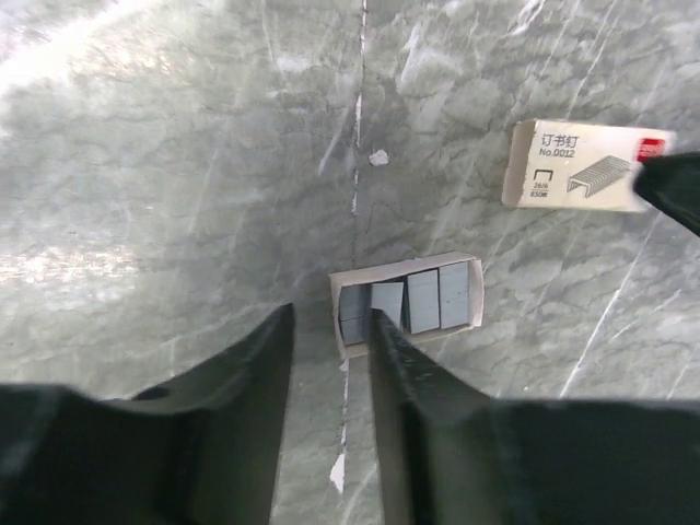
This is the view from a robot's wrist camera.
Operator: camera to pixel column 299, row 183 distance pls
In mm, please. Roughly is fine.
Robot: Pixel column 299, row 183 sits about 150 mm away.
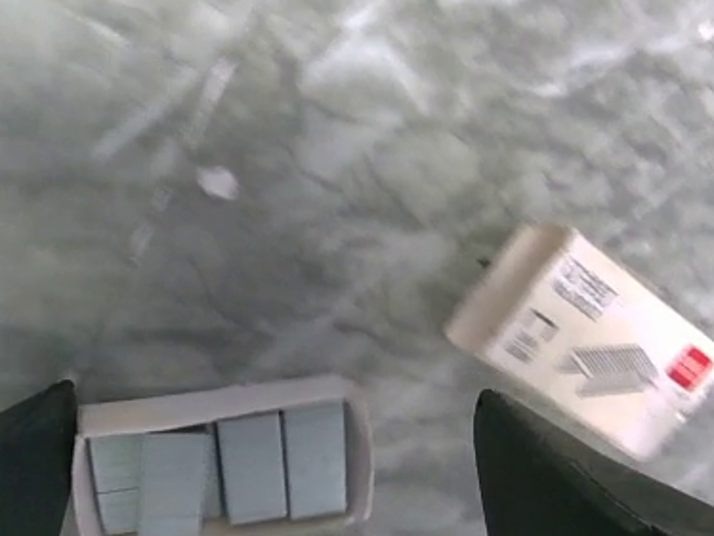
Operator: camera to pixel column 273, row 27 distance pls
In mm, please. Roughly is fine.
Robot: Pixel column 273, row 27 sits about 138 mm away.
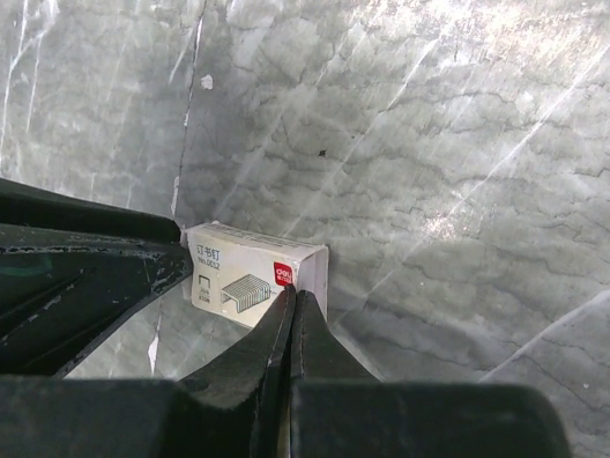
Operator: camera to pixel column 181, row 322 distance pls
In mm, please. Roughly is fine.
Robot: Pixel column 181, row 322 sits about 212 mm away.
